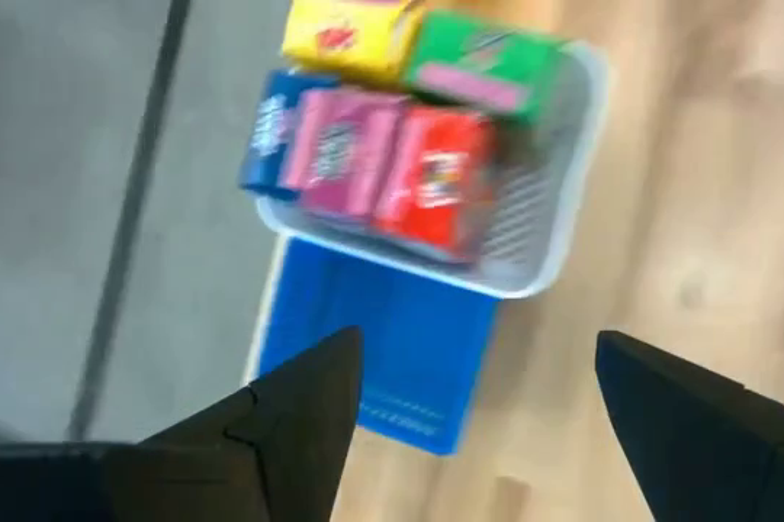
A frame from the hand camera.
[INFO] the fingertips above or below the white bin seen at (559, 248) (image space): Below.
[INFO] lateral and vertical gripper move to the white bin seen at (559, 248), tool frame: 56 millimeters to the right and 24 millimeters down.
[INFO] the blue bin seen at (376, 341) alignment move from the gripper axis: 59 millimeters to the left and 127 millimeters down.
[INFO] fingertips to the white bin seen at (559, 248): 163 millimeters.
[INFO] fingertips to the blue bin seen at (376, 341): 270 millimeters.
